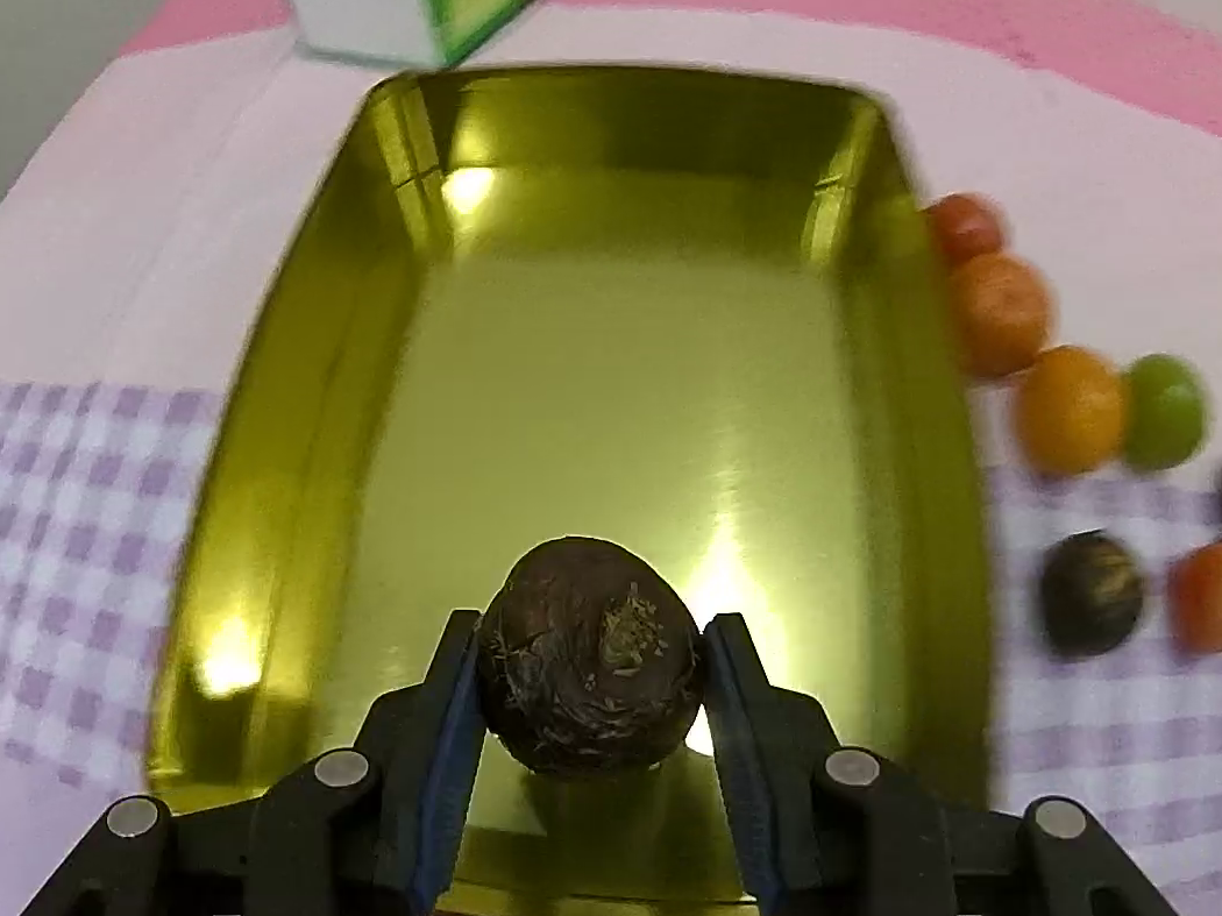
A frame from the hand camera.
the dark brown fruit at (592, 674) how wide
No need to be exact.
~3 centimetres.

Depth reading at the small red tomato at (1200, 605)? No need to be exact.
~15 centimetres.

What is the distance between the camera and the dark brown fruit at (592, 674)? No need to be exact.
~10 centimetres.

